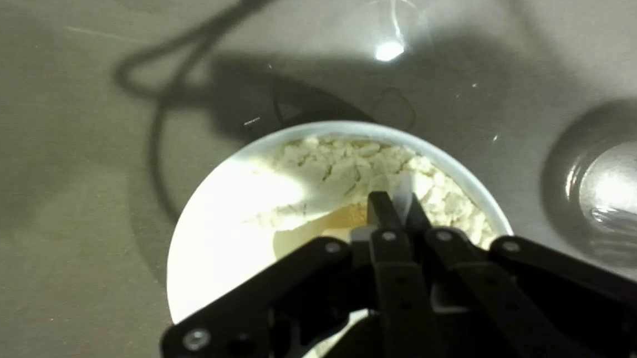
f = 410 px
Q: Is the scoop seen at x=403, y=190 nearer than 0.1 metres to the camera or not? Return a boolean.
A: false
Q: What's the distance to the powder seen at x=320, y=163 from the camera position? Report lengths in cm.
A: 18.8 centimetres
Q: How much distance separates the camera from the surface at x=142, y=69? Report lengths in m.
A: 0.242 metres
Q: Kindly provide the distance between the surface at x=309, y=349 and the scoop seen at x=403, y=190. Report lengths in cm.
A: 7.9 centimetres
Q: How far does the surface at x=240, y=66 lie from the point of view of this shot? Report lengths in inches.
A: 9.3 inches
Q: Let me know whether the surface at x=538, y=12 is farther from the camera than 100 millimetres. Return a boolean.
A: true
